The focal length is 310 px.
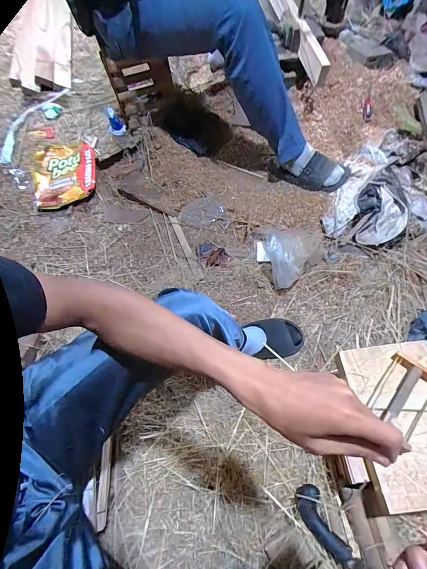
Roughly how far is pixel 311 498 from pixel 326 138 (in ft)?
3.579

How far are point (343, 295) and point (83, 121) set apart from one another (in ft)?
3.694

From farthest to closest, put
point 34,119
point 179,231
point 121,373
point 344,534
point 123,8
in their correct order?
point 34,119
point 179,231
point 123,8
point 344,534
point 121,373

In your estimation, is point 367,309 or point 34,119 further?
point 34,119

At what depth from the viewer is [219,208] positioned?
3.312 ft

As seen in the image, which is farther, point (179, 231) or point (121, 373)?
point (179, 231)

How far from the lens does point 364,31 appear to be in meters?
1.440

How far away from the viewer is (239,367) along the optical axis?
12.03 inches

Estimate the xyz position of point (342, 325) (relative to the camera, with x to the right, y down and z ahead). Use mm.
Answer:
(362, 116, 863)

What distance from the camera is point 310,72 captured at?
3.569 feet

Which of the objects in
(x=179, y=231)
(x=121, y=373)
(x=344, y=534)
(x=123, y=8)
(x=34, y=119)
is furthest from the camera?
(x=34, y=119)

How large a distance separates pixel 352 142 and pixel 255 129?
13.68 inches

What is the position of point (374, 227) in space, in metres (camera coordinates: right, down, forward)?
(0.496, -0.174, 0.945)

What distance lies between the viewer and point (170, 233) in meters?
1.016

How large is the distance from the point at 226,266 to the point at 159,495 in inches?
24.31

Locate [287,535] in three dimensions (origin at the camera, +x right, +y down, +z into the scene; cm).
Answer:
(15.6, 53.0, 64.9)

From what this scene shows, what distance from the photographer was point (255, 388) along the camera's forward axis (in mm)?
293

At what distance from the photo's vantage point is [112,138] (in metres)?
1.138

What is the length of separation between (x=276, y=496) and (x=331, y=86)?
1271 millimetres

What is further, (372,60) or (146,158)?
(372,60)

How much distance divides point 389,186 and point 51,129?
1188 mm

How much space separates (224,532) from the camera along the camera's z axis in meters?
0.659

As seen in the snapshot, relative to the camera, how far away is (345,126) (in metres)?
1.097
